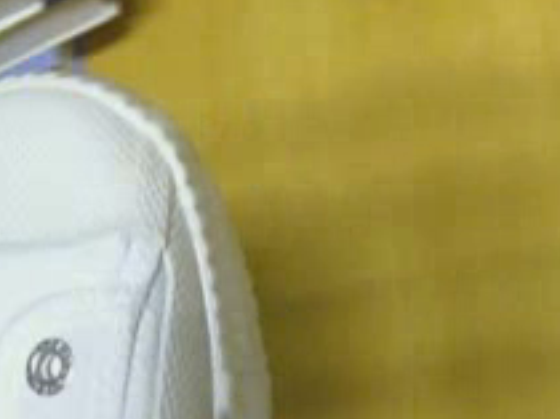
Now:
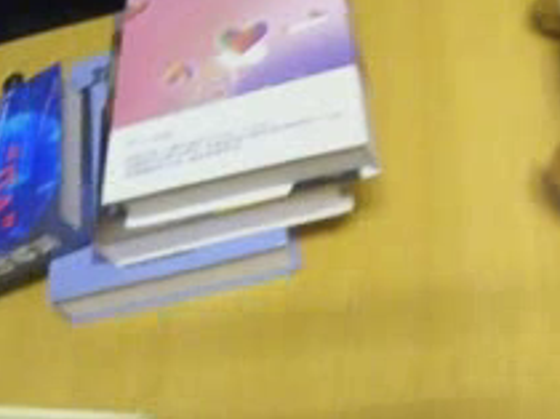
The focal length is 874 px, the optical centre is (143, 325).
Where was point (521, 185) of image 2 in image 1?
out of view
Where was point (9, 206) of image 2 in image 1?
out of view
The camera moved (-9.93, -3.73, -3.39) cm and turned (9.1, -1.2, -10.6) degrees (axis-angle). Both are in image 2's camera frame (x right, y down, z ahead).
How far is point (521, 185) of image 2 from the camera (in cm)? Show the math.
In image 1: out of view, so can't triangulate
Estimated depth ≈ 48.9 cm
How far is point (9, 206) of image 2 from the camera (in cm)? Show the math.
In image 1: out of view, so can't triangulate
Estimated depth ≈ 60.8 cm
